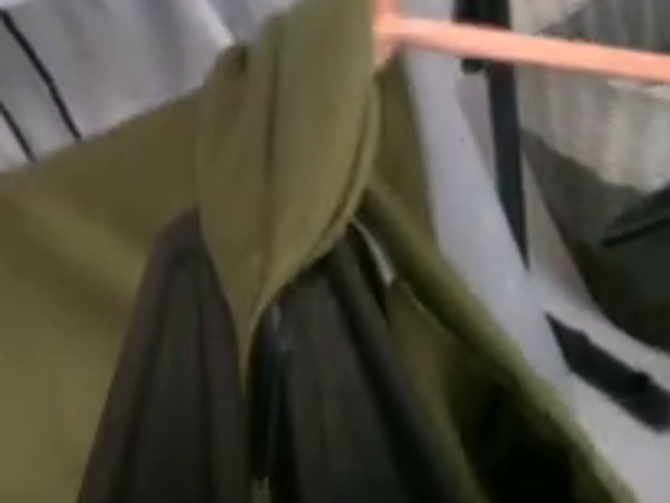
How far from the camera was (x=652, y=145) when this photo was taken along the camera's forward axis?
0.95m

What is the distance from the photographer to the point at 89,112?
61.8 cm

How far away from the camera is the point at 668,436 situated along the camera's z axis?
1205 mm

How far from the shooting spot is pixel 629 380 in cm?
123.3

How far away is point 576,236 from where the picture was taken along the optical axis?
119.9cm

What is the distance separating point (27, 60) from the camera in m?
0.57

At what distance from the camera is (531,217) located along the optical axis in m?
1.25
